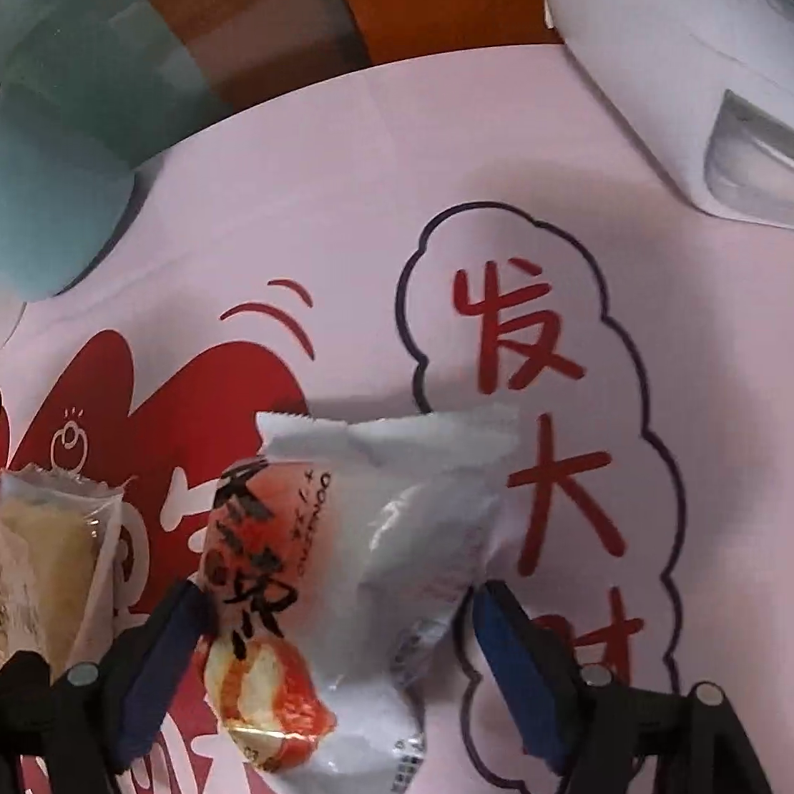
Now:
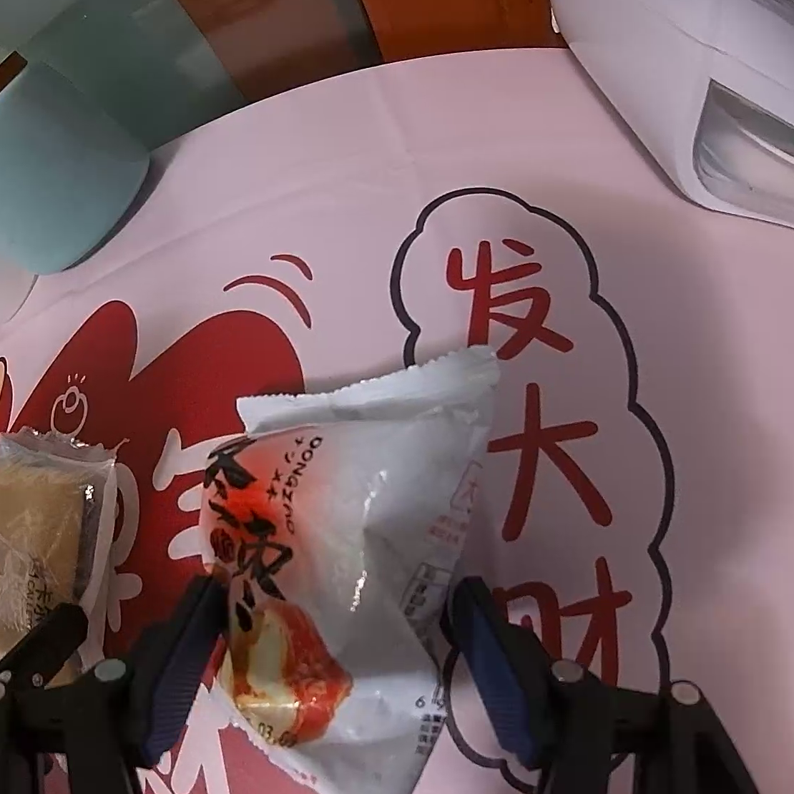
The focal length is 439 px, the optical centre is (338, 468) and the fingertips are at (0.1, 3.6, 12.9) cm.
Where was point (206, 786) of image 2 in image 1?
out of view
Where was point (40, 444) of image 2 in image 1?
[43, 480]
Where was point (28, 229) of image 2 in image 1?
[13, 257]
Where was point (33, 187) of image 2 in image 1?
[15, 213]
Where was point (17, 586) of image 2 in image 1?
[25, 623]
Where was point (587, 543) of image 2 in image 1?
[601, 574]
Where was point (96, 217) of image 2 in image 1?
[83, 241]
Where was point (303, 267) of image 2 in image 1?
[302, 293]
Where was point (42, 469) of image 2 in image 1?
[46, 506]
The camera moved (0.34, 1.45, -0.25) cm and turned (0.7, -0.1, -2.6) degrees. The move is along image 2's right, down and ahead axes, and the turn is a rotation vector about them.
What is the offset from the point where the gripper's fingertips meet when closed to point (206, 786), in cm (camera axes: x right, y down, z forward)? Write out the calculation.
In image 1: out of view, so can't triangulate
Depth ~ 13.6 cm
Right of the camera ~ -5.3 cm
Down from the camera ~ 12.7 cm
Offset = (right, down, depth) - fingertips = (-5.3, 12.7, 13.6) - (0.1, 3.6, 12.9) = (-5.4, 9.1, 0.7) cm
Between the fingers? no
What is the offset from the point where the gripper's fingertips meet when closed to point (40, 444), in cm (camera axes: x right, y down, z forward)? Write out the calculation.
In image 1: (43, 480)
Lens distortion: too large to triangulate
Depth ~ 16.7 cm
Right of the camera ~ -13.6 cm
Down from the camera ~ -1.1 cm
Offset = (right, down, depth) - fingertips = (-13.6, -1.1, 16.7) - (0.1, 3.6, 12.9) = (-13.7, -4.7, 3.8) cm
Between the fingers? no
